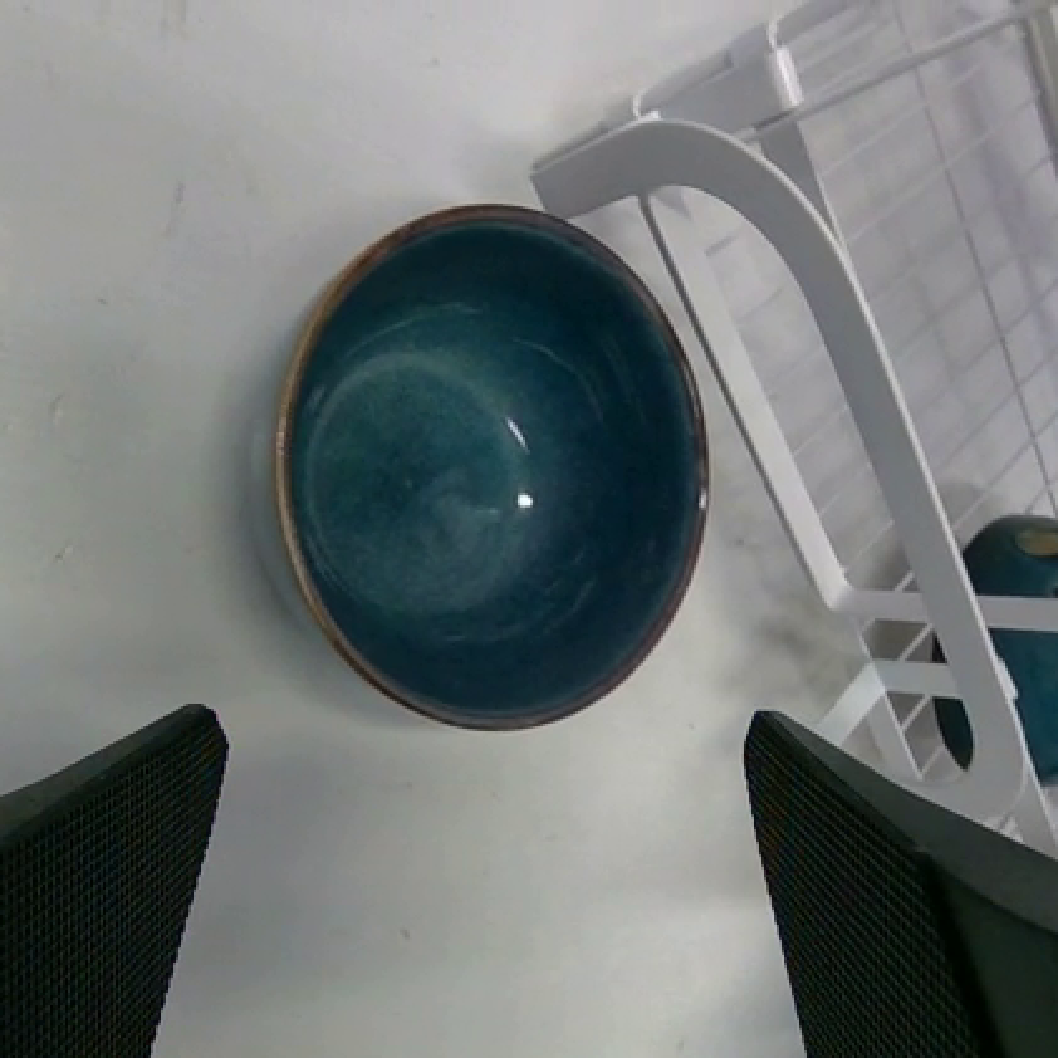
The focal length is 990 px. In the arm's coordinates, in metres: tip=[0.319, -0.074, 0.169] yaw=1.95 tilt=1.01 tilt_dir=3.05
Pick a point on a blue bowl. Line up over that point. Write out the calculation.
Blue bowl: pixel (491, 441)
Spot straight below the gripper: (171, 656)
Offset right in the image ≈ 0.103 m
Offset up in the image ≈ 0.069 m
Image right, in the arm's axes = (cos(yaw), sin(yaw)) = (cos(1.95), sin(1.95)) = (-0.370, 0.929)
Image up, in the arm's axes = (-sin(yaw), cos(yaw)) = (-0.929, -0.370)
Move = offset right × image right + offset up × image up = 0.103 × (-0.370, 0.929) + 0.069 × (-0.929, -0.370) = (-0.102, 0.070) m
New position = tip + move = (0.319, -0.074) + (-0.102, 0.070) = (0.217, -0.004) m
Length of the move = √((-0.102)² + 0.070²) = 0.124 m
Lined up before moving (within 0.02 m)? 0.124 ≥ 0.02, so no
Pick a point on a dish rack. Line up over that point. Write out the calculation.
Dish rack: pixel (870, 199)
Spot straight below the gripper: (171, 656)
Offset right in the image ≈ 0.310 m
Offset up in the image ≈ 0.198 m
Image right, in the arm's axes = (cos(yaw), sin(yaw)) = (cos(1.95), sin(1.95)) = (-0.370, 0.929)
Image up, in the arm's axes = (-sin(yaw), cos(yaw)) = (-0.929, -0.370)
Move = offset right × image right + offset up × image up = 0.310 × (-0.370, 0.929) + 0.198 × (-0.929, -0.370) = (-0.299, 0.215) m
New position = tip + move = (0.319, -0.074) + (-0.299, 0.215) = (0.020, 0.141) m
Length of the move = √((-0.299)² + 0.215²) = 0.368 m
Lined up before moving (within 0.02 m)? 0.368 ≥ 0.02, so no
